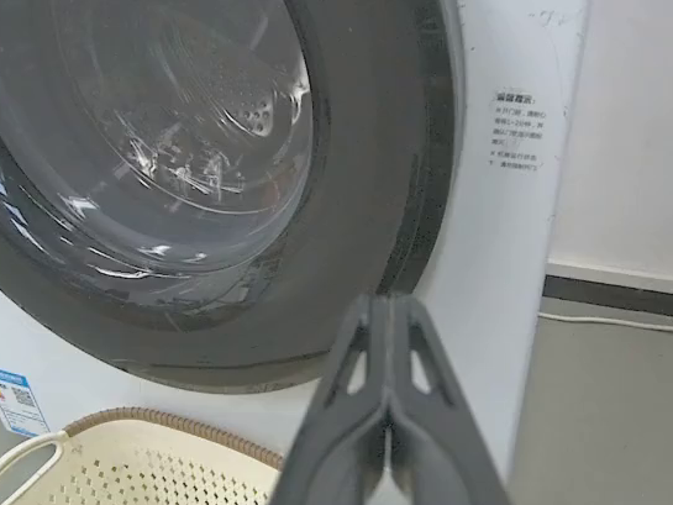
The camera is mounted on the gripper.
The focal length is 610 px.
When the spot at pixel [609, 266] and the spot at pixel [272, 273] are compared by camera distance, the farther is the spot at pixel [609, 266].
The z-distance from the camera to the spot at pixel [588, 496] is 679 millimeters.
The segment joining the spot at pixel [272, 273] and the spot at pixel [254, 390] has a length of 117 millimeters.
Between the spot at pixel [326, 70] and the spot at pixel [609, 266], the distance is 738 millimeters.
